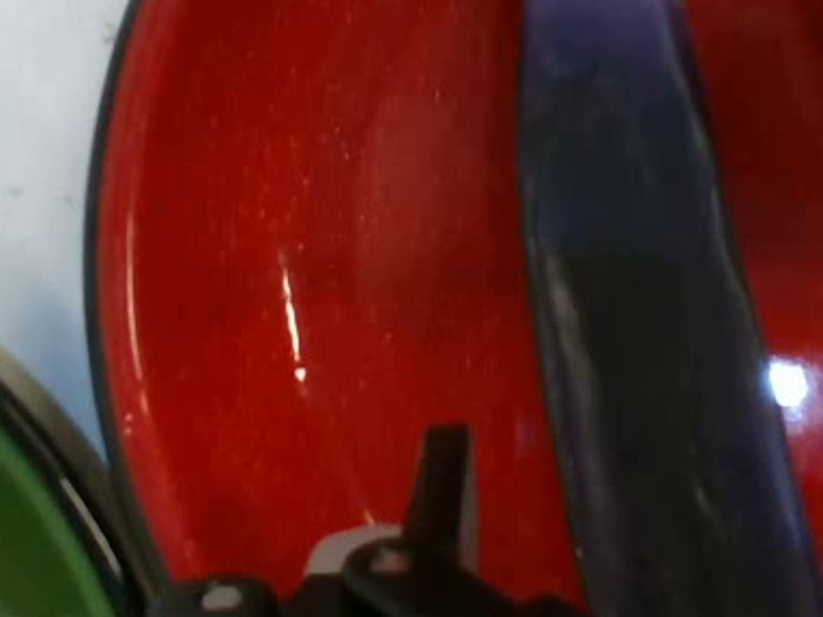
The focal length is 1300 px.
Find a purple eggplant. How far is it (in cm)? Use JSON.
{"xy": [701, 568], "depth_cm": 20.4}
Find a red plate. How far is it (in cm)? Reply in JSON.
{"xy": [306, 261], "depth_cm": 23.9}
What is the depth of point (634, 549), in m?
0.206
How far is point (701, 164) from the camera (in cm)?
21.3
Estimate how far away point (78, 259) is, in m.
0.248
